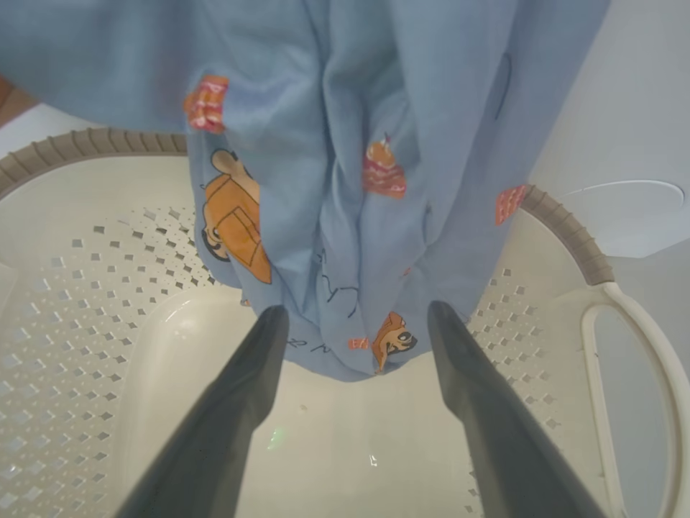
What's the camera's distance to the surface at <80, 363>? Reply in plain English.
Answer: From where the picture was taken, the surface at <80, 363> is about 21.4 cm away.
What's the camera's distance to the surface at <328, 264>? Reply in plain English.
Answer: From where the picture was taken, the surface at <328, 264> is about 11.2 cm away.
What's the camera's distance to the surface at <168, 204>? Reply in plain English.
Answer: From where the picture was taken, the surface at <168, 204> is about 18.3 cm away.
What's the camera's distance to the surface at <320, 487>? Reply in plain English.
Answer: From where the picture was taken, the surface at <320, 487> is about 23.2 cm away.
